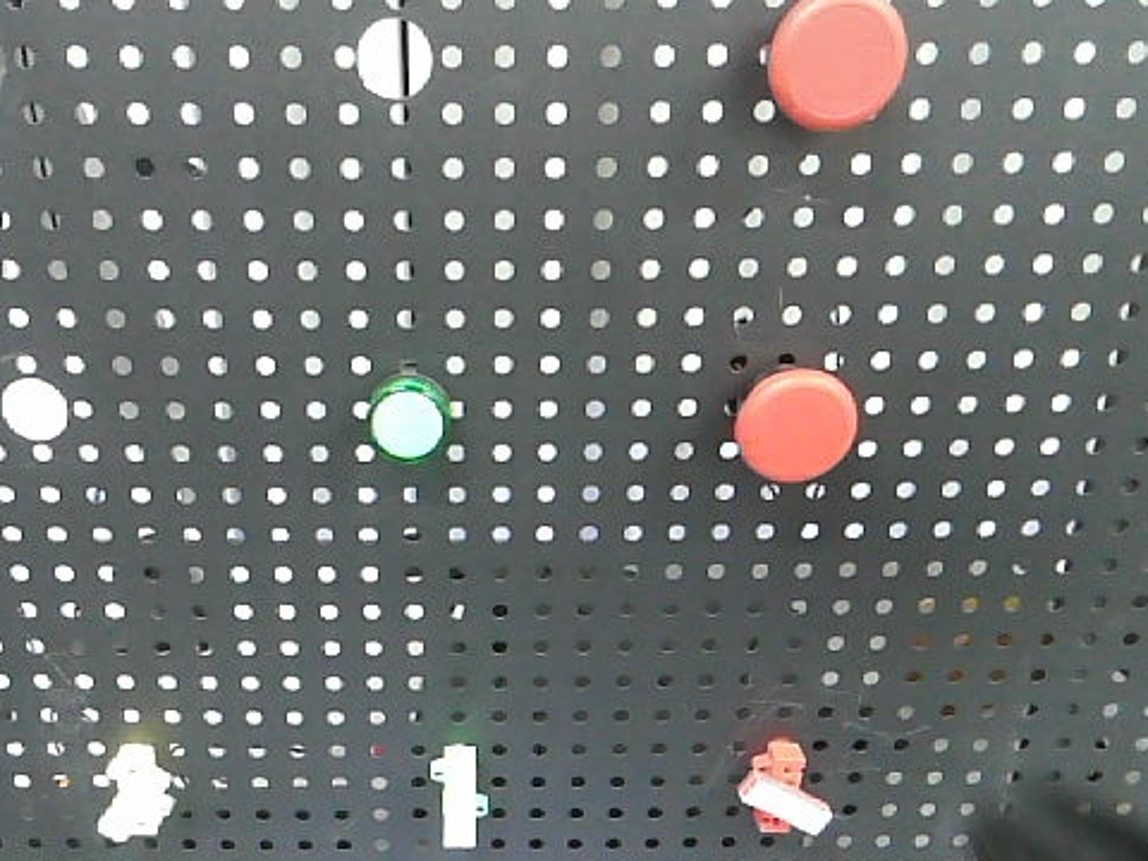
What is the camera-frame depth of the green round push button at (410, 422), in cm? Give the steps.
Actual size: about 3.0 cm
Edges: (367, 422), (453, 422)
Size in pixels = 453 - 367 = 86 px
Focal length: about 1180 px
Distance = focal length * actual size / size in pixels = 1180 * 3.0 / 86 = 41.2 cm
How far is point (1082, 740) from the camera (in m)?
0.467
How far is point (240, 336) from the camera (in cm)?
38.8
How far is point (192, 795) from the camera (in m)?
0.473
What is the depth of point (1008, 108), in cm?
36.1
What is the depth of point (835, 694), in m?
0.455
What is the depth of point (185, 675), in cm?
44.8
